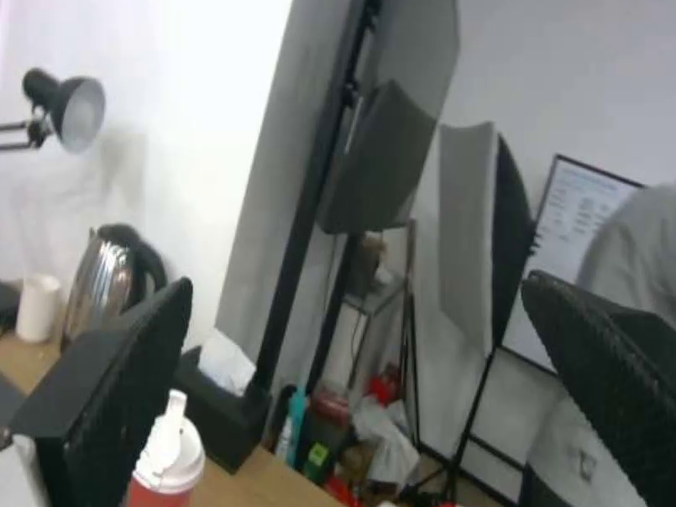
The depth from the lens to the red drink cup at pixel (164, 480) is 0.468 meters.
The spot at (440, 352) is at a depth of 2.890 meters.
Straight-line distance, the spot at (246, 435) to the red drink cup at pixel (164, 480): 0.341 meters.
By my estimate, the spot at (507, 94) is 2.746 meters from the camera.
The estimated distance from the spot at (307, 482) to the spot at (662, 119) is 2.736 meters.
